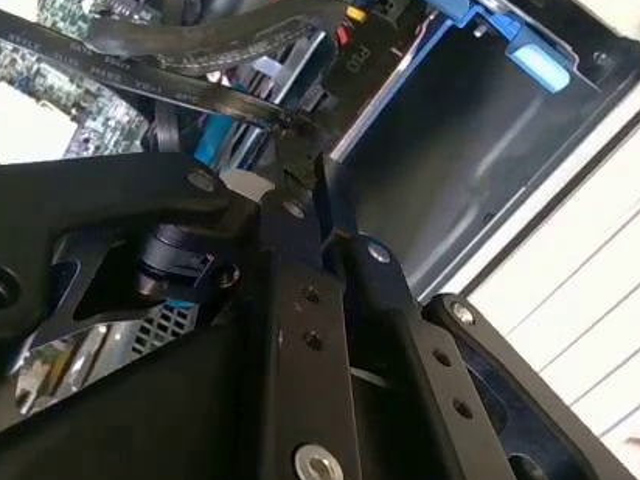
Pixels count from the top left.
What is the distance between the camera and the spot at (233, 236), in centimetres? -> 10.8
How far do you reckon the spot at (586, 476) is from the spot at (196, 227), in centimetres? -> 7.0
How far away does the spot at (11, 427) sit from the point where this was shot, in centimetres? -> 6.2
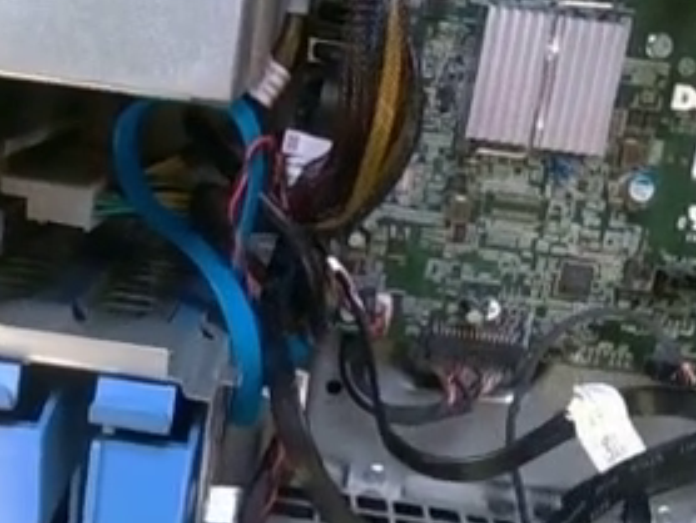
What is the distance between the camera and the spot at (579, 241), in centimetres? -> 33.2
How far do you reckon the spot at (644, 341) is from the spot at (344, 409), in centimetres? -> 10.4
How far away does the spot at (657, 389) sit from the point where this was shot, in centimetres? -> 34.0
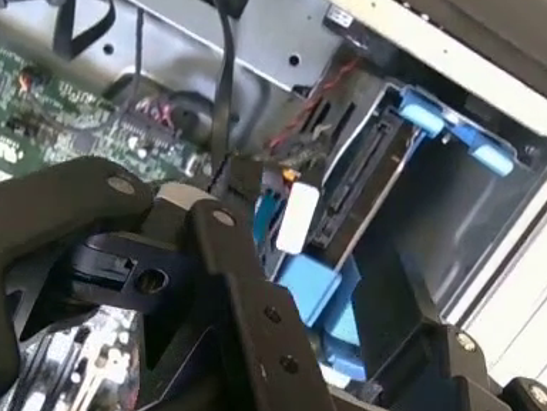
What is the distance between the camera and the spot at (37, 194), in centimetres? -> 9.4
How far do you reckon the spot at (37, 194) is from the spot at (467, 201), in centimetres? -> 20.7
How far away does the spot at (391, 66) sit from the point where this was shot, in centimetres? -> 21.4
